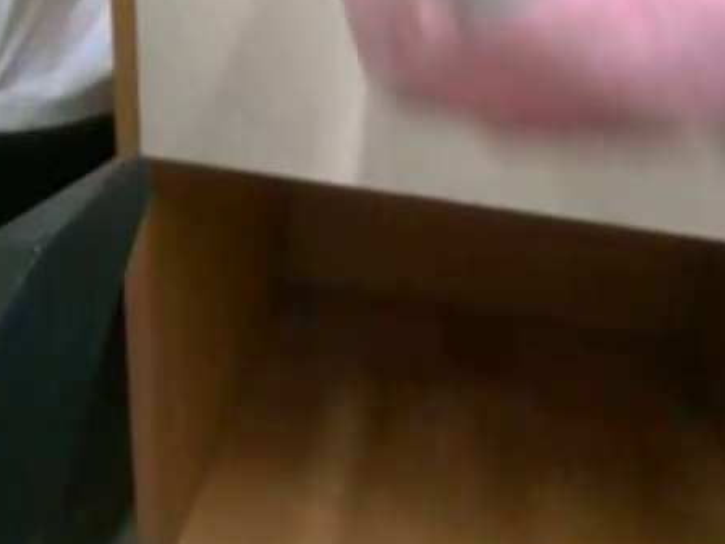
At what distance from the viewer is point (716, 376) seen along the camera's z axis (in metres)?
0.610

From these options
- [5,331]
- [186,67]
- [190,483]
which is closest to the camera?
[5,331]

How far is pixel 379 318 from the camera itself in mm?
690

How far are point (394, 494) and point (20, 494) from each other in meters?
0.468

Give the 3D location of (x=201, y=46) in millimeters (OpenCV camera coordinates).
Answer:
(-73, -78, 359)

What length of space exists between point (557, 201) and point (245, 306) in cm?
30.1

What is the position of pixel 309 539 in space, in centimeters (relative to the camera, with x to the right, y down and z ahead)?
(-3.2, 12.5, 51.7)

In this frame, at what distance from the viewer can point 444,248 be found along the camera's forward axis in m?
0.703

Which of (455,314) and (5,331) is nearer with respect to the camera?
(5,331)

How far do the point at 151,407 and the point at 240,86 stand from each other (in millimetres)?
161

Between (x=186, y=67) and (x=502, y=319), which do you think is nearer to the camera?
(x=186, y=67)

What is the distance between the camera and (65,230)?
104mm

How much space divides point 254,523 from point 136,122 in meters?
0.229

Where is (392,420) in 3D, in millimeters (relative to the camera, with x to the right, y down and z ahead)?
(23, 81, 601)

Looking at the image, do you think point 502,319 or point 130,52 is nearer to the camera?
point 130,52

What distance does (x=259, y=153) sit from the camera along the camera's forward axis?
37.3 cm

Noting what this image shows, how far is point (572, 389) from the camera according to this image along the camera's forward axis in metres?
0.635

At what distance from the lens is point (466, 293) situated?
710 millimetres

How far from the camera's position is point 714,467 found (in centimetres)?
57.6

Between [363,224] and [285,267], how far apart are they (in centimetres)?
7.6

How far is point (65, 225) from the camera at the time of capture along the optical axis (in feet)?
0.342

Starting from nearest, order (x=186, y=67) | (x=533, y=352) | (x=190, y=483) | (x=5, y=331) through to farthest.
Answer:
1. (x=5, y=331)
2. (x=186, y=67)
3. (x=190, y=483)
4. (x=533, y=352)

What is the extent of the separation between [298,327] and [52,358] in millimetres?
571
